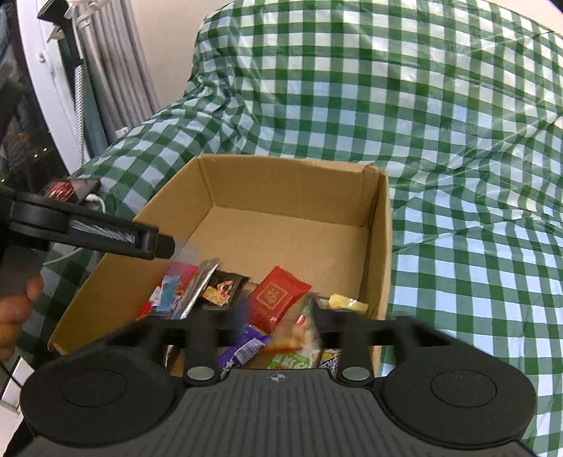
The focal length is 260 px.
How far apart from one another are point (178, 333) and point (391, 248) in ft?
0.618

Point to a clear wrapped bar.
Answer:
(303, 334)

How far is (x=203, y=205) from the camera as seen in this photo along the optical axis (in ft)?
1.362

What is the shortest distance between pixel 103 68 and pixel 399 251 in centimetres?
97.7

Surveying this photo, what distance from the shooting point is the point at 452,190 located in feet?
1.383

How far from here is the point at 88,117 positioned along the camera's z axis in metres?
0.592

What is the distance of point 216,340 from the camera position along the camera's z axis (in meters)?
0.075

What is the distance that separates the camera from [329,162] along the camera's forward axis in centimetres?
32.9

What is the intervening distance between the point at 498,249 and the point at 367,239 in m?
0.244

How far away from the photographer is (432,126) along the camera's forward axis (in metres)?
0.431

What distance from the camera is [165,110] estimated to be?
502mm

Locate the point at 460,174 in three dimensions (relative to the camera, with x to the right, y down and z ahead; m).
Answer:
(0.356, -0.119, 0.417)

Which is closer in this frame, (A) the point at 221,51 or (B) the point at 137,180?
(B) the point at 137,180

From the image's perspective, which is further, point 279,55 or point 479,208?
point 279,55

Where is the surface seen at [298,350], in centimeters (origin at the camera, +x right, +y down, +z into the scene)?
(1.8, 10.7, 22.9)

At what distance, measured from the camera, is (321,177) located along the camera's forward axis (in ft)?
1.115

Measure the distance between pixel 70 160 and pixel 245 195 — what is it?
912mm

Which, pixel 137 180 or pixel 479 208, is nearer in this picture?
pixel 137 180
